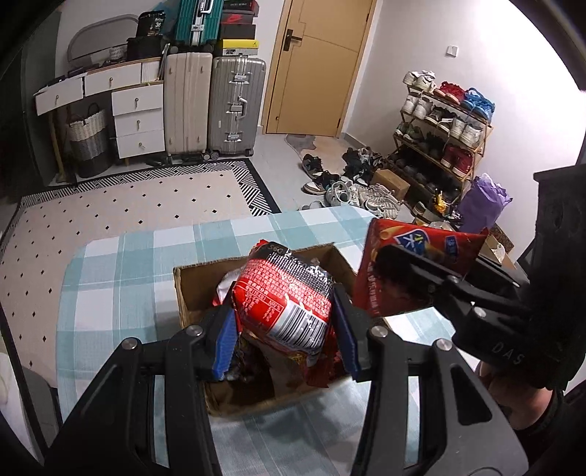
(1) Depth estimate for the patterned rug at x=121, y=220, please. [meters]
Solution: 1.178 m
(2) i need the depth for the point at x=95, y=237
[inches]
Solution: 39.9 in
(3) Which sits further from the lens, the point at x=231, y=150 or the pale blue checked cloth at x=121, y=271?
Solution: The point at x=231, y=150
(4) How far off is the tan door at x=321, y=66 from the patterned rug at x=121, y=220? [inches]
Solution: 109.4 in
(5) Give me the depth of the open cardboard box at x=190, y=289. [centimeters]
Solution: 28.8 cm
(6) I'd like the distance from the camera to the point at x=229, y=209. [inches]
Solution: 58.0 in
